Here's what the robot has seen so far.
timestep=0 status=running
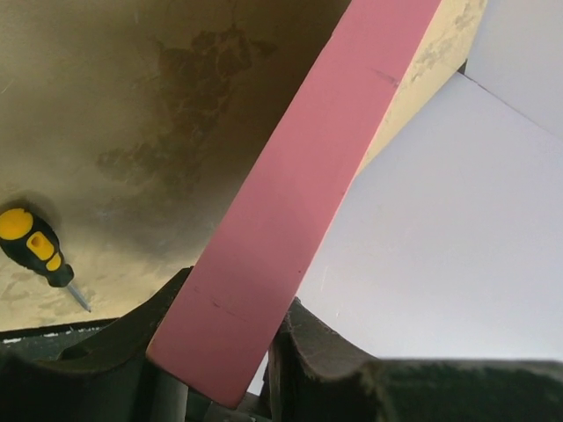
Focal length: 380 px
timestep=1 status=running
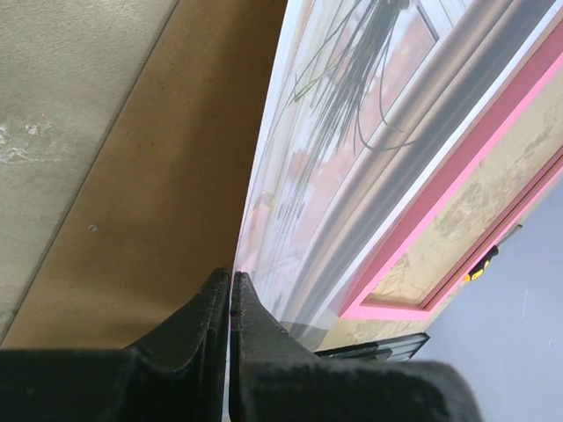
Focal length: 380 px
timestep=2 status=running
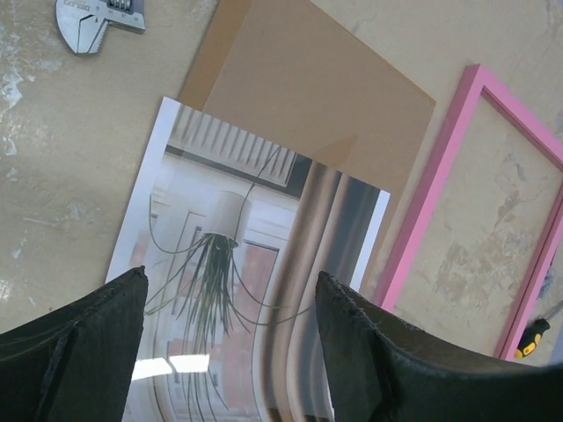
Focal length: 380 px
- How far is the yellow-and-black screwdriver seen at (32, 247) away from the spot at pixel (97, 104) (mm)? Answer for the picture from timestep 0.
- approx. 99 mm
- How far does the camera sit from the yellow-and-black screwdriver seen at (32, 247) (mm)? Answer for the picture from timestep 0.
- approx. 223 mm
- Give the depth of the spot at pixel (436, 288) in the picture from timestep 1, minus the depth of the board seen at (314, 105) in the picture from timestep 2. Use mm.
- 258 mm
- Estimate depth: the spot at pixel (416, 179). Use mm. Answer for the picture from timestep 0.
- approx. 853 mm
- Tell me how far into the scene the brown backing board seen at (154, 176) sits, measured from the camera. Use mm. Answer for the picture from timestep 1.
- approx. 194 mm
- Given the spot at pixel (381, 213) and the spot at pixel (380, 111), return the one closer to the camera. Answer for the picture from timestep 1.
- the spot at pixel (380, 111)
